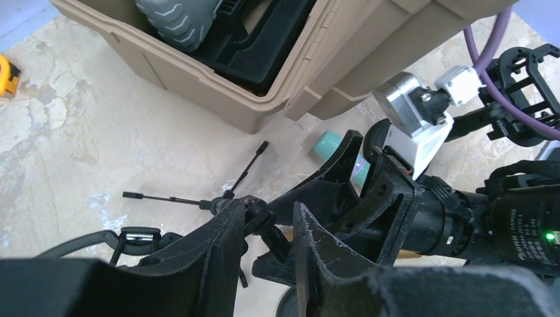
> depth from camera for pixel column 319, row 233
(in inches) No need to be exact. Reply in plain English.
4 inches, roughly.
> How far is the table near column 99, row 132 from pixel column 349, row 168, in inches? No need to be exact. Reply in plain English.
Straight line: 14 inches.
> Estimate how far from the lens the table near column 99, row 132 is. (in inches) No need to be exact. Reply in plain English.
15 inches, roughly.
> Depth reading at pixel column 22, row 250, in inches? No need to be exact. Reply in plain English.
14 inches from the camera.
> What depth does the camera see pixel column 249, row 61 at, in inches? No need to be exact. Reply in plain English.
Approximately 15 inches.
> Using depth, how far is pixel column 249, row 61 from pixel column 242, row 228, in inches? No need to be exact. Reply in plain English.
Somewhere around 12 inches.
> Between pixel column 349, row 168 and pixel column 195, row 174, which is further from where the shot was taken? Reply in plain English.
Looks like pixel column 195, row 174.
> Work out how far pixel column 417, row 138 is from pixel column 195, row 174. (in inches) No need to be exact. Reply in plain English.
Estimated: 12 inches.
